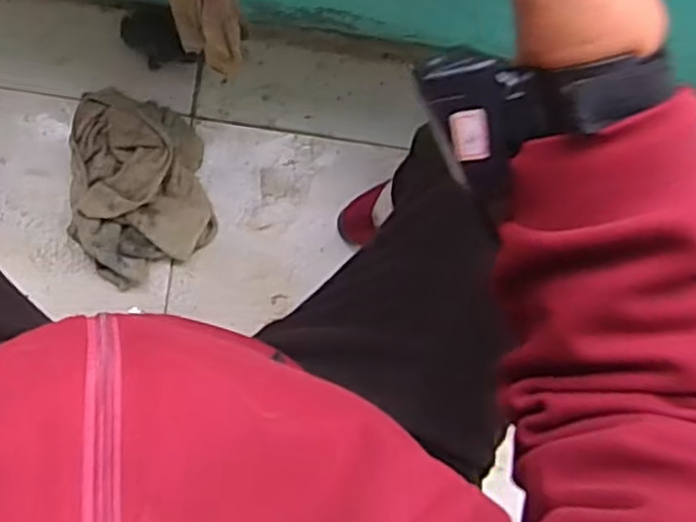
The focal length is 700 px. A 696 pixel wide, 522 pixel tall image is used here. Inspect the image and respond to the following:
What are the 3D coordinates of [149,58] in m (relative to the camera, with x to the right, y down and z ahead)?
(-0.275, -0.282, 0.912)

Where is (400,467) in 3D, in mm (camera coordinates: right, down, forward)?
(16, 74, 270)

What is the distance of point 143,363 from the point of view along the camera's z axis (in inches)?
11.36

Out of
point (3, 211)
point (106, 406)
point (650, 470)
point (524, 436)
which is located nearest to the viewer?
point (106, 406)

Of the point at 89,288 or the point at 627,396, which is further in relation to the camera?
the point at 89,288

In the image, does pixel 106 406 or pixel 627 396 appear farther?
pixel 627 396

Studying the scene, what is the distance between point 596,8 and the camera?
0.284m

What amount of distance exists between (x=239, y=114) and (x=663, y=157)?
73.5 centimetres

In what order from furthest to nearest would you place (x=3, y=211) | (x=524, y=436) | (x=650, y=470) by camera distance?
(x=3, y=211)
(x=524, y=436)
(x=650, y=470)

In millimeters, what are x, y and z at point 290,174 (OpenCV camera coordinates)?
(-85, -124, 976)

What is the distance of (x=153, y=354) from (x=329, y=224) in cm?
68.8

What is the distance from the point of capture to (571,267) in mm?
330

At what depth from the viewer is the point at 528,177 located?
13.06 inches

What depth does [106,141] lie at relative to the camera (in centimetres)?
88.0

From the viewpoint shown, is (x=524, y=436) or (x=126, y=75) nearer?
(x=524, y=436)

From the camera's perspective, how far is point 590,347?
335 millimetres

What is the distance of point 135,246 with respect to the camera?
87.5 cm

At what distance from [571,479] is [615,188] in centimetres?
12.3

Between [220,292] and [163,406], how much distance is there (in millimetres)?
664

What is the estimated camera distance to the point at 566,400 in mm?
349

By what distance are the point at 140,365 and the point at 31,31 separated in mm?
781

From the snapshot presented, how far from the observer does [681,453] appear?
0.985ft

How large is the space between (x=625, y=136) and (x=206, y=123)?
72.8 cm
